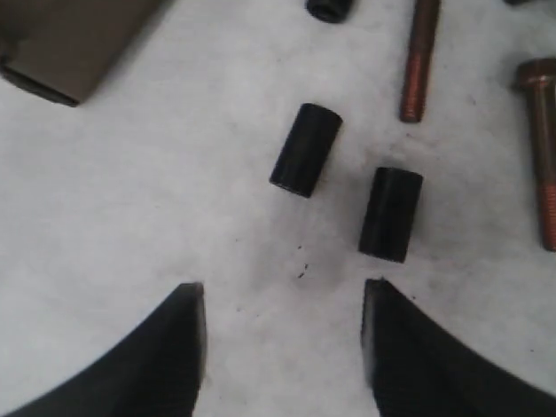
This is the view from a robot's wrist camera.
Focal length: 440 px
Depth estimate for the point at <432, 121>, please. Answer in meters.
0.185 m.
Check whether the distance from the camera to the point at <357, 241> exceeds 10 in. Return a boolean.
False
